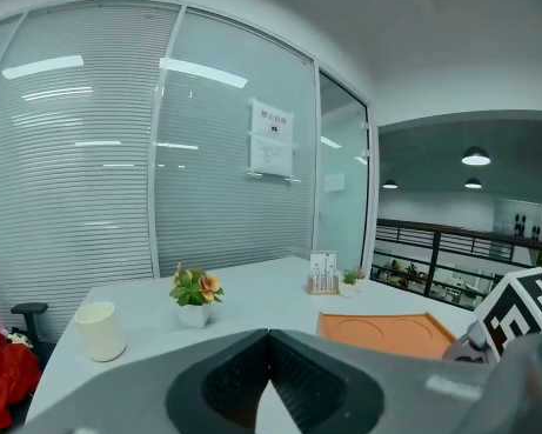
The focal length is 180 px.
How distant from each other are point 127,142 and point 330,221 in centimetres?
151.2

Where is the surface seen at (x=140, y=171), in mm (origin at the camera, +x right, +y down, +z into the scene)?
(-601, -231, 716)

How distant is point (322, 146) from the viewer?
1.41m

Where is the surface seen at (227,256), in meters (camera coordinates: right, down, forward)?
(-0.249, 0.226, 0.976)

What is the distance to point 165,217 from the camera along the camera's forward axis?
791mm

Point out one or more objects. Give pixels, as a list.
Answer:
- glass wall (87,162)

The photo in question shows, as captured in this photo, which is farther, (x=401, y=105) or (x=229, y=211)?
(x=401, y=105)

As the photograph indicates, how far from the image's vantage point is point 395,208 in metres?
5.22

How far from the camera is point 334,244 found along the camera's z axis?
158.9cm

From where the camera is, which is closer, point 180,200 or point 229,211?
point 180,200

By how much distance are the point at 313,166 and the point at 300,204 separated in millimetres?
308

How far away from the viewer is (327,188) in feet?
4.84

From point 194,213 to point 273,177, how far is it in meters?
0.53

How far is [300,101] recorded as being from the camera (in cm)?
121.2

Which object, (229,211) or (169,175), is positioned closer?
(169,175)

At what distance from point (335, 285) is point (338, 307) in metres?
0.10

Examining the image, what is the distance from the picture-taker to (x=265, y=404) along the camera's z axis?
167 mm

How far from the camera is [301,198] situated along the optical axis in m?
1.26
